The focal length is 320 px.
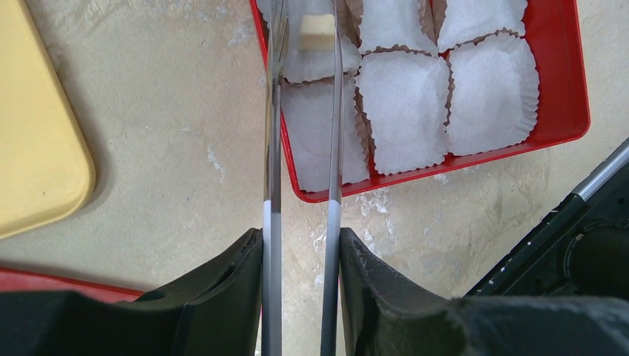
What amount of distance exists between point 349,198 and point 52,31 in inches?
9.70

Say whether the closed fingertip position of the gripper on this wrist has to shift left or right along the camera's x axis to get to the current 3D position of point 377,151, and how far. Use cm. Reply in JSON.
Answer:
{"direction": "right", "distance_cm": 5.1}

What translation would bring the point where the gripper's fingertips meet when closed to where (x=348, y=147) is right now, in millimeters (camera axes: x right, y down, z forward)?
(29, -49, 86)

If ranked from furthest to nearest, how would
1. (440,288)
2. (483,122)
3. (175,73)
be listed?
(440,288) → (483,122) → (175,73)

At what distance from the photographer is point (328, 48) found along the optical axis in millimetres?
228

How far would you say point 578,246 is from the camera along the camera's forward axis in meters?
0.261

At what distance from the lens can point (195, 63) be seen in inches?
9.24

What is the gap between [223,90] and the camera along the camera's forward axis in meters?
0.239

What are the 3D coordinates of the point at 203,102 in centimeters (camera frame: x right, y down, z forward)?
(-8.7, -5.9, 23.8)

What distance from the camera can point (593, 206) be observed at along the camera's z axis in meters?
0.275

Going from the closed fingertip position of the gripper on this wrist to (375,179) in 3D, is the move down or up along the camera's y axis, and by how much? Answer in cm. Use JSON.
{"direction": "up", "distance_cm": 2.6}

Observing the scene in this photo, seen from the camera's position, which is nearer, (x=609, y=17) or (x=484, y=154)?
(x=484, y=154)

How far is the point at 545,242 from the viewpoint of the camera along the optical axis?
27.6 cm

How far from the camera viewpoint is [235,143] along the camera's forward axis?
0.244m

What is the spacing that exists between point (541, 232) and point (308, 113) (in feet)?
0.747

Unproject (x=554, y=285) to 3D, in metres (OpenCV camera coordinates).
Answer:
(0.204, 0.090, 0.274)

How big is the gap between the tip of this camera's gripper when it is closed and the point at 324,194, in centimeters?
7.8

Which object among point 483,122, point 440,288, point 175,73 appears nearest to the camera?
point 175,73

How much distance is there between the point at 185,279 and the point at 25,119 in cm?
23.2

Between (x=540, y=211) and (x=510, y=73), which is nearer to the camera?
(x=510, y=73)

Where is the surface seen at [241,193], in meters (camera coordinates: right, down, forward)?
(-0.061, 0.009, 0.249)

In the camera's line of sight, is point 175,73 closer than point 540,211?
Yes

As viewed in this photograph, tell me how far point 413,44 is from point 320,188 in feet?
0.416

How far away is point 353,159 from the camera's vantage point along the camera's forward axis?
0.774ft

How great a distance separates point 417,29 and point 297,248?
0.629 ft

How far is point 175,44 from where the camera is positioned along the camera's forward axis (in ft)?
0.761

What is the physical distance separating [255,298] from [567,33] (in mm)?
249
